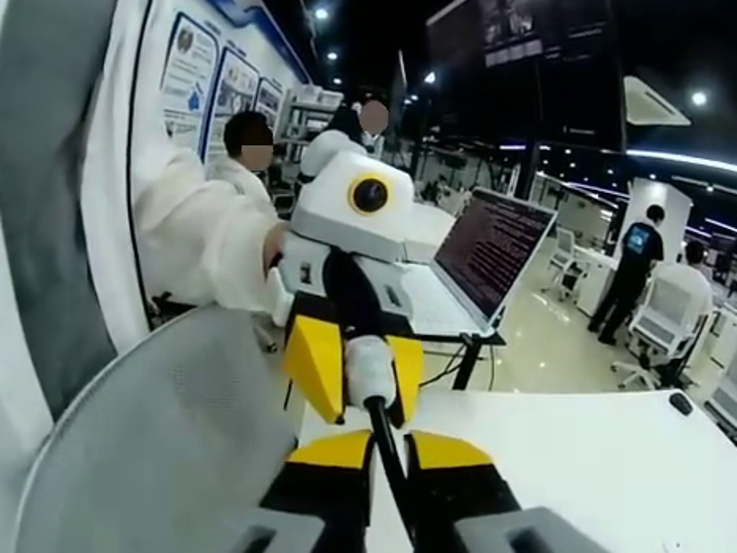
Along the viewing direction, how far away is the gland located at (371, 372)?
A: 0.08 m
B: 0.13 m
C: 0.21 m
B: 0.13 m
Along the viewing direction, how far away is the spot at (229, 100)?
A: 2.27 m
B: 1.04 m
A: 2.27 m
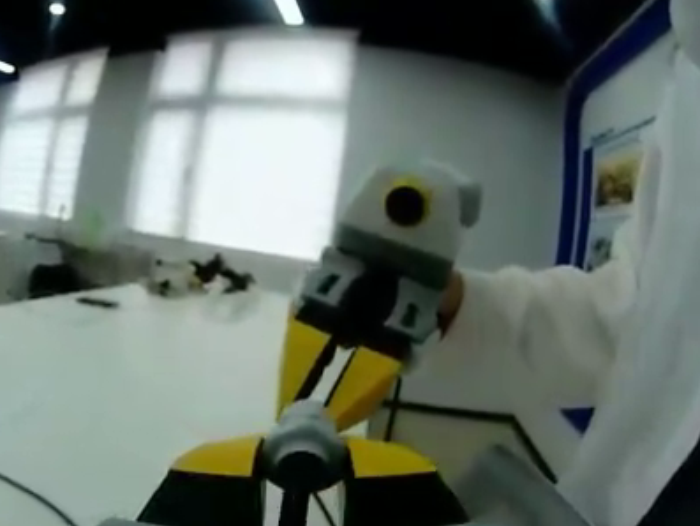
Along the viewing direction, how far away is the gland located at (305, 443)?
A: 0.02 m
B: 0.04 m
C: 0.09 m
D: 0.19 m
C: 0.09 m
Along the viewing direction, how far away is the spot at (579, 184)?
A: 0.57 m
B: 1.33 m
C: 0.87 m
D: 2.04 m
D: 2.04 m
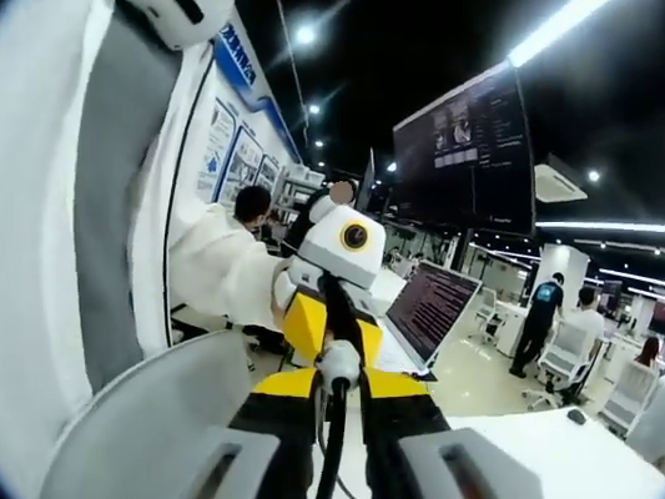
Along the viewing direction, how far away is the spot at (530, 389)?
A: 2.09 m
B: 1.47 m
A: 2.09 m
Along the viewing direction, how far away is the spot at (147, 393)?
A: 0.63 m
B: 1.14 m
C: 0.35 m
D: 0.19 m
D: 0.19 m
